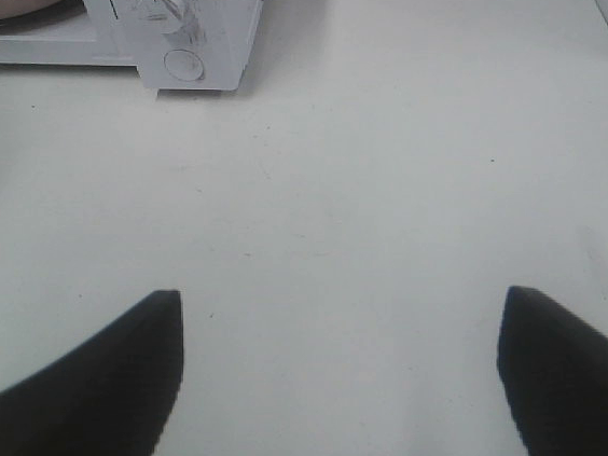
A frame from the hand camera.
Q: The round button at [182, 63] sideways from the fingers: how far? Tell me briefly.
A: Looks like 13.8 cm to the left.
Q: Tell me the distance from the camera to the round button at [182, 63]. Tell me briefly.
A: Close to 50.0 cm.
